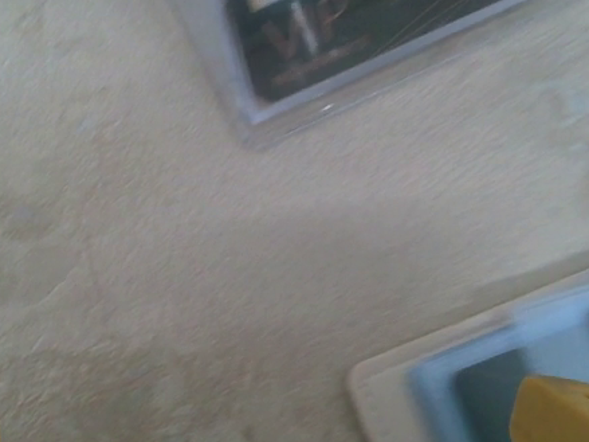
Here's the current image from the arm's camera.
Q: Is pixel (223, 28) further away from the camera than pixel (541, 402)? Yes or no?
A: yes
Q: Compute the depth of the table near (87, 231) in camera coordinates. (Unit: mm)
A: 129
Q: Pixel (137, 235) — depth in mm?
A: 129
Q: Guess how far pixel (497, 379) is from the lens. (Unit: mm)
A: 123
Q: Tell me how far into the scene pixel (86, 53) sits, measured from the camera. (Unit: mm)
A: 137
